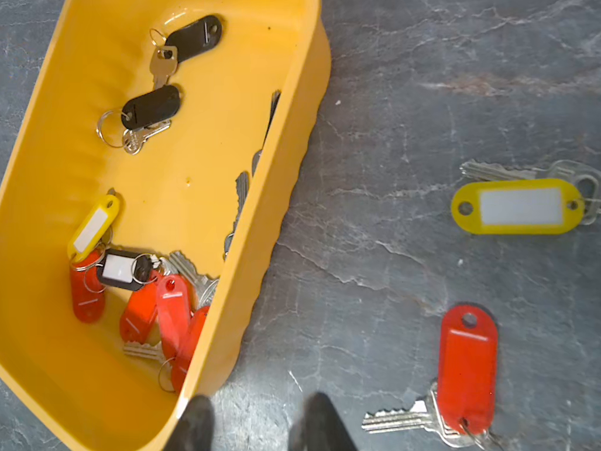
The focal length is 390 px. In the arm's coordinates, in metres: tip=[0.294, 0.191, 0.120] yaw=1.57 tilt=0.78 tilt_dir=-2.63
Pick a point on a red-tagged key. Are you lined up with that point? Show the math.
Red-tagged key: at (466, 365)
Going straight down, the gripper lands at: (361, 333)
Error right in the picture ≈ 0.045 m
Error up in the picture ≈ -0.008 m
Picture right, in the arm's axes = (cos(yaw), sin(yaw)) = (cos(1.57), sin(1.57)) = (0.001, 1.000)
Picture up, in the arm's axes = (-sin(yaw), cos(yaw)) = (-1.000, 0.001)
Move = error right × picture right + error up × picture up = 0.045 × (0.001, 1.000) + (-0.008) × (-1.000, 0.001) = (0.008, 0.045) m
Goal = tip + move = (0.294, 0.191) + (0.008, 0.045) = (0.302, 0.236) m
Length of the move = √(0.008² + 0.045²) = 0.046 m
Lined up (within 0.02 m)? 0.046 ≥ 0.02, so no
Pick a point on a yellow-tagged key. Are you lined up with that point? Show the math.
Yellow-tagged key: at (533, 207)
Going straight down, the gripper lands at: (361, 333)
Error right in the picture ≈ 0.076 m
Error up in the picture ≈ 0.054 m
Picture right, in the arm's axes = (cos(yaw), sin(yaw)) = (cos(1.57), sin(1.57)) = (0.001, 1.000)
Picture up, in the arm's axes = (-sin(yaw), cos(yaw)) = (-1.000, 0.001)
Move = error right × picture right + error up × picture up = 0.076 × (0.001, 1.000) + 0.054 × (-1.000, 0.001) = (-0.054, 0.076) m
Goal = tip + move = (0.294, 0.191) + (-0.054, 0.076) = (0.240, 0.267) m
Length of the move = √((-0.054)² + 0.076²) = 0.093 m
Lined up (within 0.02 m)? 0.093 ≥ 0.02, so no
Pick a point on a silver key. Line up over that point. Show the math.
Silver key: at (178, 260)
Going straight down, the gripper lands at: (361, 333)
Error right in the picture ≈ -0.109 m
Error up in the picture ≈ 0.033 m
Picture right, in the arm's axes = (cos(yaw), sin(yaw)) = (cos(1.57), sin(1.57)) = (0.001, 1.000)
Picture up, in the arm's axes = (-sin(yaw), cos(yaw)) = (-1.000, 0.001)
Move = error right × picture right + error up × picture up = -0.109 × (0.001, 1.000) + 0.033 × (-1.000, 0.001) = (-0.033, -0.109) m
Goal = tip + move = (0.294, 0.191) + (-0.033, -0.109) = (0.261, 0.082) m
Length of the move = √((-0.033)² + (-0.109)²) = 0.114 m
Already lined up (within 0.02 m)? 0.114 ≥ 0.02, so no
